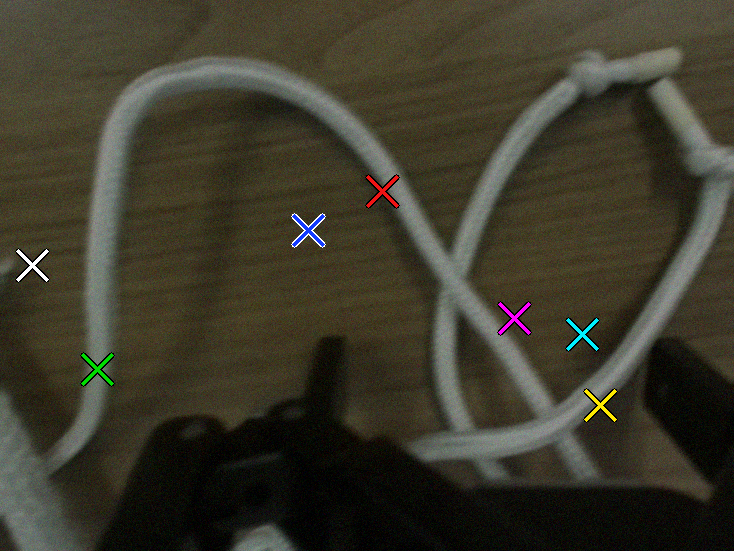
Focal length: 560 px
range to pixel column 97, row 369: 16.2 cm
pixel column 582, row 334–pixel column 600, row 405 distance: 2.5 cm
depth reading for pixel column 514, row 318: 16.3 cm
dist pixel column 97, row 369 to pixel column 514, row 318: 12.0 cm
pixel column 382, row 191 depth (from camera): 15.4 cm
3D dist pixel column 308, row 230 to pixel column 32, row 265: 7.7 cm
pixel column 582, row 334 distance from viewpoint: 16.4 cm
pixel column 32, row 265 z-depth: 16.0 cm
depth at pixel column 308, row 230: 15.7 cm
